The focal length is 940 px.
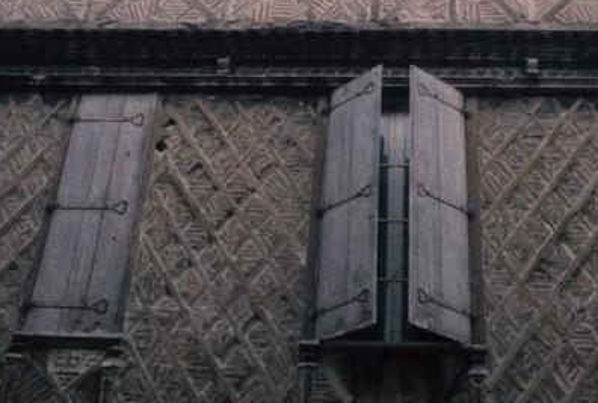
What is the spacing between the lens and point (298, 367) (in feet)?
22.4

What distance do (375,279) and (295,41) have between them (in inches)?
102

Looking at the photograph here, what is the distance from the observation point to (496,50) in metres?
8.00

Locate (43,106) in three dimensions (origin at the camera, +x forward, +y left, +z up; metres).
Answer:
(8.29, 2.23, 0.83)

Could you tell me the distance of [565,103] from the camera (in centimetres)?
784

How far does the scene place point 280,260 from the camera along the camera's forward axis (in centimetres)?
728

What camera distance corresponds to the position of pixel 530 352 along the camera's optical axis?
6743 mm

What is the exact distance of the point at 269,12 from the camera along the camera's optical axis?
8482 millimetres

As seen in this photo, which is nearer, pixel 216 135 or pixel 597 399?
pixel 597 399

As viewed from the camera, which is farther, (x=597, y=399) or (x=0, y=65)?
(x=0, y=65)

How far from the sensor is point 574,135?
7.66 meters

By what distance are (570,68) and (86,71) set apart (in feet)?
13.8

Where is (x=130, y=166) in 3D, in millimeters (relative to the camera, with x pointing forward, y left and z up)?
(7809, 1383, 288)

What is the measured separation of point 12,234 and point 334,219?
2596 mm

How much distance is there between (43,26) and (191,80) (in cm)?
152

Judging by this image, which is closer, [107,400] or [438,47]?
[107,400]

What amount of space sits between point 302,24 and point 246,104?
0.91 metres

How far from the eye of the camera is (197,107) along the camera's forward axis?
8138 mm

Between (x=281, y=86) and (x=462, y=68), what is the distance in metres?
1.57

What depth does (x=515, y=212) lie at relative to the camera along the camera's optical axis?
24.0 feet

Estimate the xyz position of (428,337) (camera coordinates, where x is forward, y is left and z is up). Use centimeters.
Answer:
(667, -92, -96)
